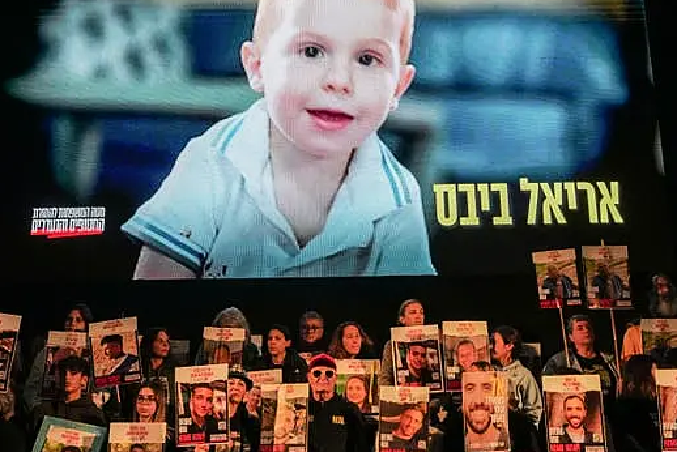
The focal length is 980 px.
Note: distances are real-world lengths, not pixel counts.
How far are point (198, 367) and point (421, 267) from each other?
1168mm

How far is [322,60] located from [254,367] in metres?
1.54

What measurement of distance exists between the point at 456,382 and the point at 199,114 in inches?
72.2

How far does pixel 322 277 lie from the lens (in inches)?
185

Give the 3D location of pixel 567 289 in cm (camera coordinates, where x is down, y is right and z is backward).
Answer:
(30, 107, -455)

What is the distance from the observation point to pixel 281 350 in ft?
15.1

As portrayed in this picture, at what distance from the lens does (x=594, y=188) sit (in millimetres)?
4798

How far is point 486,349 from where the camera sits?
4.46 meters

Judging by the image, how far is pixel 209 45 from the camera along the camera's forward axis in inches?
196

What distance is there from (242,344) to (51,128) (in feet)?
4.84

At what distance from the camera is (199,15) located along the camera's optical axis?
5033 mm

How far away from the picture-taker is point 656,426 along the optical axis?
4380 mm

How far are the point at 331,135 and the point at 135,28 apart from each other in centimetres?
116

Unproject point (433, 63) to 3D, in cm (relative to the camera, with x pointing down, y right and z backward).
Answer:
(-83, 48, -497)

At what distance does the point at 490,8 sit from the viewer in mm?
5051

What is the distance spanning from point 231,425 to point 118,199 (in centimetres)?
126

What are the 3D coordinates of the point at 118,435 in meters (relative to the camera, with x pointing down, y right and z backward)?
(0.91, -0.96, -4.26)

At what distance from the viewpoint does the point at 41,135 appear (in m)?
4.91
